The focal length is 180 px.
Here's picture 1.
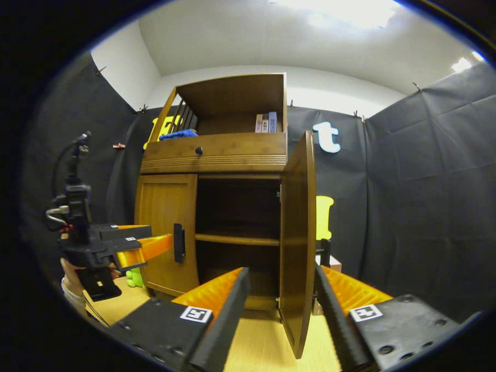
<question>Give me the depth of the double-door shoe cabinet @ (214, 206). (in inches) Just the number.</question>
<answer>34.6</answer>
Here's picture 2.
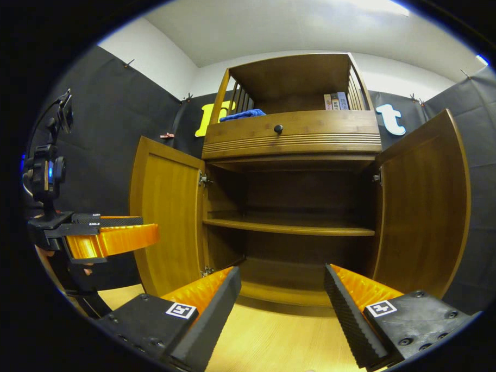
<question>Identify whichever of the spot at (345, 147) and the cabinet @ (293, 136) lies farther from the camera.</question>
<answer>cabinet @ (293, 136)</answer>
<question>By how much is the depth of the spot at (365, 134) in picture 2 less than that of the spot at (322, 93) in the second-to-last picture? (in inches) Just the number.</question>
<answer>46.7</answer>
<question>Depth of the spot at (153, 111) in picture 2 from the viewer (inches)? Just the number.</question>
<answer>40.5</answer>
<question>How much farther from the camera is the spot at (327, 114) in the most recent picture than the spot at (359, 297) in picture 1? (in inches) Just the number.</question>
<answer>14.2</answer>
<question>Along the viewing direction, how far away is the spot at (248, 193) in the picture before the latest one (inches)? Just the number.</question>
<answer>34.2</answer>
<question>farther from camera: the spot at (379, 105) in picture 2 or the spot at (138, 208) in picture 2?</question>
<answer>spot at (379, 105) in picture 2</answer>
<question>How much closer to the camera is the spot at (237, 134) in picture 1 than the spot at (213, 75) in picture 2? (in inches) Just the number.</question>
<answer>45.2</answer>
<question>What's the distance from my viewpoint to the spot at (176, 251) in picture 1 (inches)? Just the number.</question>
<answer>19.2</answer>
